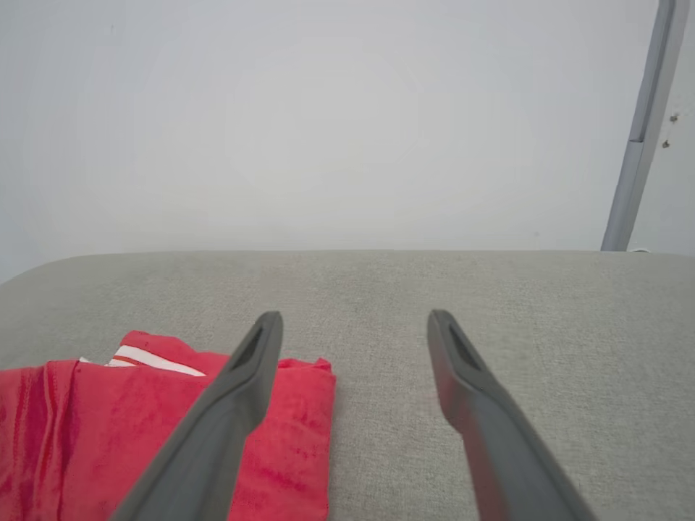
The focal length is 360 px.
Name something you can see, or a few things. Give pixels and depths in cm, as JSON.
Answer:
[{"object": "garment", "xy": [102, 435], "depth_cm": 21.4}, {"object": "pole", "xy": [641, 131], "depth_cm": 55.5}]

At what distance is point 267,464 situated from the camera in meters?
0.196

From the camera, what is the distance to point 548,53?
496 millimetres

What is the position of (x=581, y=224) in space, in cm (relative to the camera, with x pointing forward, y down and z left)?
(59.3, -6.0, -38.8)

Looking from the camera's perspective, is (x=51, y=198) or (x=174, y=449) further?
(x=51, y=198)

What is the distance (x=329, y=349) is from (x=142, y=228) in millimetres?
644

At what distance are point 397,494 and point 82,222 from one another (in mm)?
890

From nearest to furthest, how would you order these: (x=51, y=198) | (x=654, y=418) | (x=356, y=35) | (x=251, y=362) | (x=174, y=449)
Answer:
(x=174, y=449)
(x=251, y=362)
(x=654, y=418)
(x=356, y=35)
(x=51, y=198)

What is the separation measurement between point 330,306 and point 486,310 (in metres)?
0.152

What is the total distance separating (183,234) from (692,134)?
924mm

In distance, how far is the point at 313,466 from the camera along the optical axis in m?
0.203

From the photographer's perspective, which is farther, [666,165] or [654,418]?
[666,165]

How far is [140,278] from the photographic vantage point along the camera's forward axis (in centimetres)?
49.0

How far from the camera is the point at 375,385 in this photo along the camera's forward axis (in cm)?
27.6

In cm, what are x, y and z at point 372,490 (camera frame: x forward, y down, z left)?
(21.4, 13.7, -1.5)

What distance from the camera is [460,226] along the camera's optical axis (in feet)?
2.082

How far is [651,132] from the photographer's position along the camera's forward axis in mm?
552

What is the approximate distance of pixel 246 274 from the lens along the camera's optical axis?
1.493 ft
